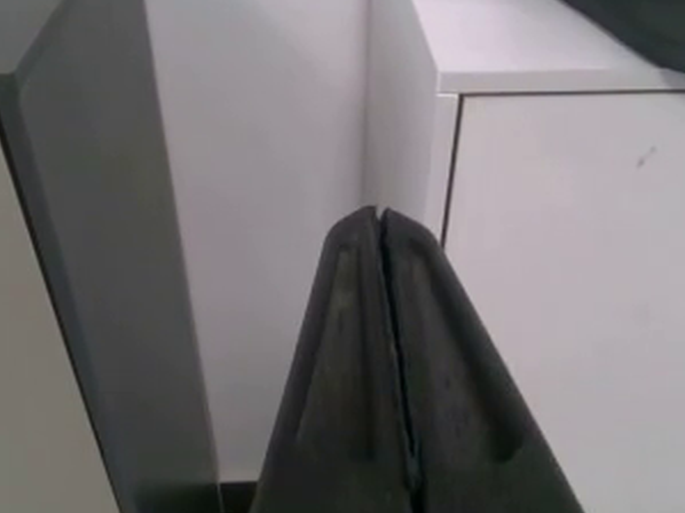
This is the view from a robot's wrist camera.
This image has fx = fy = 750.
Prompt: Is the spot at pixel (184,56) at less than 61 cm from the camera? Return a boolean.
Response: True

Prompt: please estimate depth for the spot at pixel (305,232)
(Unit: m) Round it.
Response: 0.50 m

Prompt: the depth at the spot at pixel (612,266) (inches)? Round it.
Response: 10 in

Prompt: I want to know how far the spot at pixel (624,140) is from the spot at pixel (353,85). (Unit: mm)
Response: 226 mm

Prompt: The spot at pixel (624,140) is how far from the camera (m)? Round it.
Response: 0.23 m

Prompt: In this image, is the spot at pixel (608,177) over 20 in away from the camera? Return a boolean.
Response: False

